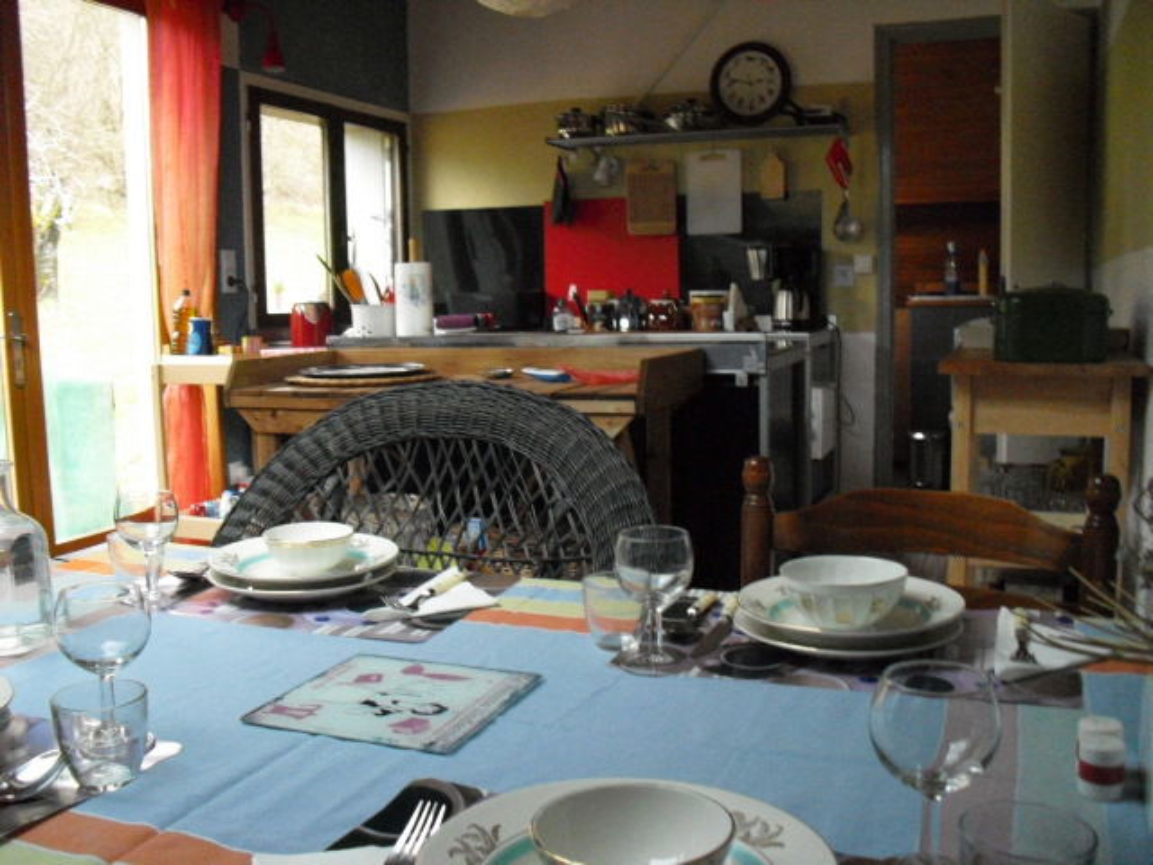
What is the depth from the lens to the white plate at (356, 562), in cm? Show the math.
Edge pixels: (208, 566), (399, 556)
True span parallel to the image plane ≈ 23.9 cm
Apparent span = √((399 - 208)² + (566 - 556)²) = 191 px
Focal length ≈ 1200 px
Distance from the camera = focal length × true span / apparent span = 1200 × 23.9 / 191 = 150.2 cm
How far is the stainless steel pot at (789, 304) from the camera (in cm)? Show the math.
Edge pixels: (786, 283), (786, 330)
True span parallel to the image plane ≈ 18.0 cm
Apparent span = 330 - 283 = 47 px
Distance from the camera = focal length × true span / apparent span = 1200 × 18.0 / 47 = 459.6 cm
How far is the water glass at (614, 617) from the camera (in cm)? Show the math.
Edge pixels: (611, 572), (611, 652)
True span parallel to the image plane ≈ 8.2 cm
Apparent span = 652 - 572 = 80 px
Distance from the camera = focal length × true span / apparent span = 1200 × 8.2 / 80 = 123.0 cm
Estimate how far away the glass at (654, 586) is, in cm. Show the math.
Edge pixels: (655, 524), (652, 673)
True span parallel to the image plane ≈ 14.7 cm
Apparent span = √((655 - 652)² + (673 - 524)²) = 149 px
Distance from the camera = focal length × true span / apparent span = 1200 × 14.7 / 149 = 118.4 cm
